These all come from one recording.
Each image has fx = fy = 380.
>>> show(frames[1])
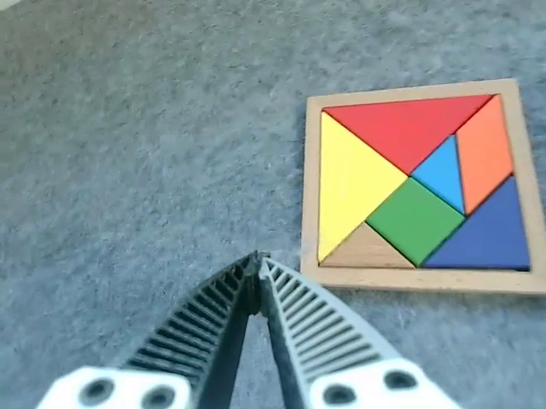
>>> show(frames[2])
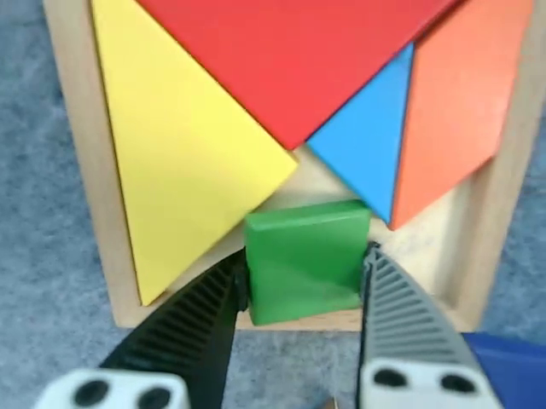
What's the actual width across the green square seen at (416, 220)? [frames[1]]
3.4 centimeters

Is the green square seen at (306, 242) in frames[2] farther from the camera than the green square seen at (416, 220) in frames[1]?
No

